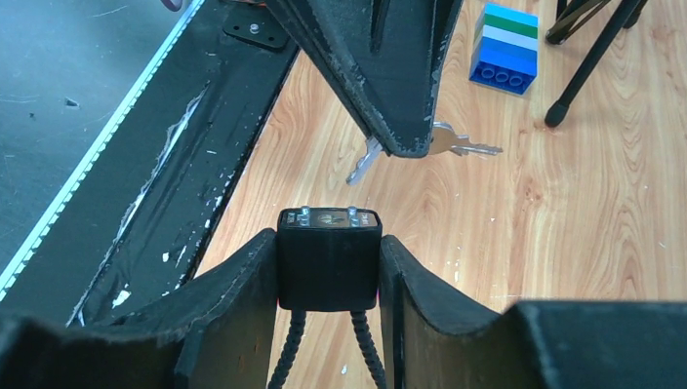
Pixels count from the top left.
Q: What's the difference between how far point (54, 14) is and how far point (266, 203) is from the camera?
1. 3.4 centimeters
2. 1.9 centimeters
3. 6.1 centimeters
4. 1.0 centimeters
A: 3
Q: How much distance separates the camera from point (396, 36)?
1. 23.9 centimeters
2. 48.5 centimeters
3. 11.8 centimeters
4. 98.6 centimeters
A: 3
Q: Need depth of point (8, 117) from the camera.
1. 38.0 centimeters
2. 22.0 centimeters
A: 1
